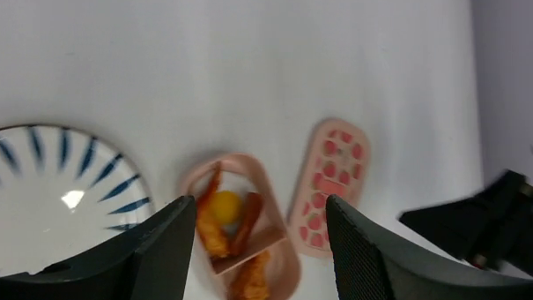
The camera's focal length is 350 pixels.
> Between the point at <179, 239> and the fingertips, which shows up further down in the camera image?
The point at <179, 239> is further down in the camera image.
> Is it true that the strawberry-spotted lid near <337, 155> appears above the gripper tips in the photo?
Yes.
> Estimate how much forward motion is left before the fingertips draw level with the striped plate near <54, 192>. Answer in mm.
Something like 103 mm.
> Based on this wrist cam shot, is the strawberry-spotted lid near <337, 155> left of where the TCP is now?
no
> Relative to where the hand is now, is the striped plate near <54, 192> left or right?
My answer: left.
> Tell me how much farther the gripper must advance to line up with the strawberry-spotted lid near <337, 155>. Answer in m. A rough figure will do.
Roughly 0.23 m.
